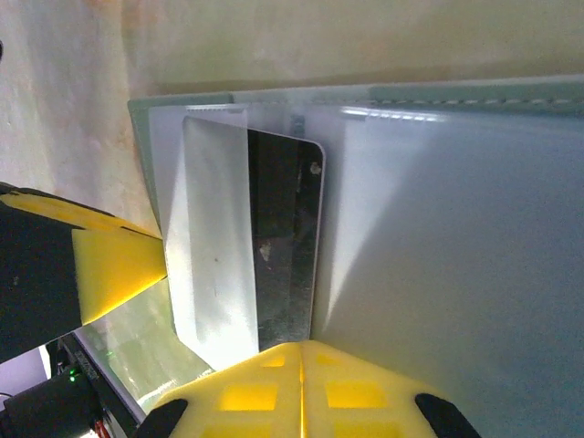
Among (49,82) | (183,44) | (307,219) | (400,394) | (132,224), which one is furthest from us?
(49,82)

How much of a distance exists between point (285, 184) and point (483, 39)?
0.050 m

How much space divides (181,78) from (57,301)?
88 mm

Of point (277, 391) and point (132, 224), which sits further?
point (132, 224)

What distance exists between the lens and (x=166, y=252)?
137 millimetres

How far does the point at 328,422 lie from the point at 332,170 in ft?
0.165

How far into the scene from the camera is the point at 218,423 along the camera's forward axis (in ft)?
0.190

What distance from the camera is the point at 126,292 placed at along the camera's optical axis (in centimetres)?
13.6

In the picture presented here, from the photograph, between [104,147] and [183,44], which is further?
[104,147]

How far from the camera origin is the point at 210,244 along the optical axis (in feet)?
0.374

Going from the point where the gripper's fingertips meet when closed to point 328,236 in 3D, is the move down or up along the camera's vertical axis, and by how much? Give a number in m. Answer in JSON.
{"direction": "up", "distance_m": 0.032}

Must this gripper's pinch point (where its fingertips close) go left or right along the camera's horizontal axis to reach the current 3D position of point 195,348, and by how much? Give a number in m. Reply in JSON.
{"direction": "left", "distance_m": 0.041}

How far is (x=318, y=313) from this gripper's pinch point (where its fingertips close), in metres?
0.013

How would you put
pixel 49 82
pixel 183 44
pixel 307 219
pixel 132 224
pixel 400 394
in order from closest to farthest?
pixel 400 394 → pixel 307 219 → pixel 183 44 → pixel 132 224 → pixel 49 82

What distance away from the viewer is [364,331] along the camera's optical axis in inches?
3.53

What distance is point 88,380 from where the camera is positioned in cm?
32.0

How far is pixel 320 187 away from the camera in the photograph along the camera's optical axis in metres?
0.084

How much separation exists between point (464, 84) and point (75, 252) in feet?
0.415

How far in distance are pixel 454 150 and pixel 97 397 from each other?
0.364m

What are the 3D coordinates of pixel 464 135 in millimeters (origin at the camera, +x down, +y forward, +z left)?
(-15, 63, -30)

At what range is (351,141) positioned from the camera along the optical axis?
0.077 m

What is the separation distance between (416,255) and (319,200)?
0.025m

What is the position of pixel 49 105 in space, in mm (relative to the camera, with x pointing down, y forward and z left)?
(-74, 228, 159)

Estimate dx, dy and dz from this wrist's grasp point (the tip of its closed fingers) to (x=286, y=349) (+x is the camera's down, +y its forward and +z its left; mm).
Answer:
(-6, -9, 4)

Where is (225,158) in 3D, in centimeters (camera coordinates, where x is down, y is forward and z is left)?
(-1.7, 10.0, 1.9)

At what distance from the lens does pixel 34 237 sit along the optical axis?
117mm

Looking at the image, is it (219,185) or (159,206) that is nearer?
(219,185)
